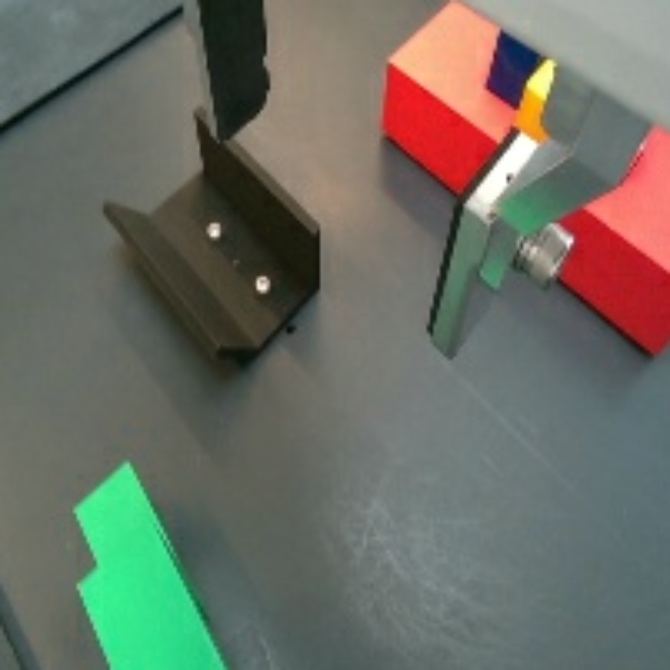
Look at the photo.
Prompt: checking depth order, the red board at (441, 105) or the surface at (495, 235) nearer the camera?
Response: The surface at (495, 235)

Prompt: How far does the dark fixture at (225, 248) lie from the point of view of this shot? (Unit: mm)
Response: Around 365 mm

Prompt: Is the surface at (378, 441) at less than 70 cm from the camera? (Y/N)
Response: Y

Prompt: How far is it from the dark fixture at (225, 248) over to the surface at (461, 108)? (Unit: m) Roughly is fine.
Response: Around 0.18 m

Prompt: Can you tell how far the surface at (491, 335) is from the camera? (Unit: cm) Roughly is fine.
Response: Around 35 cm

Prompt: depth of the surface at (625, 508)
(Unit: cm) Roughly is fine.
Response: Around 31 cm

